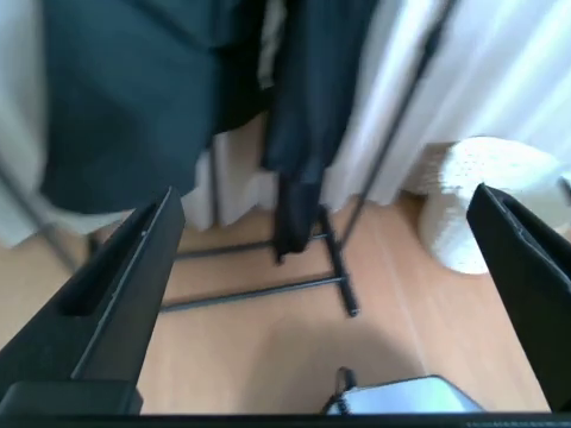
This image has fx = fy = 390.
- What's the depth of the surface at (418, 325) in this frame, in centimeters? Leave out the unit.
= 118.3
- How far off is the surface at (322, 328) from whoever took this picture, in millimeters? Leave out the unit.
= 1150
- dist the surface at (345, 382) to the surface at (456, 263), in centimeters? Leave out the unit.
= 59.7
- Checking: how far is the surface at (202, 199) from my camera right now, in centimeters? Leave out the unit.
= 114.9
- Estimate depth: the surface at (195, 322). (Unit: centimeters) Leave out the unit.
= 112.1
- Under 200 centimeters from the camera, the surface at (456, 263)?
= yes
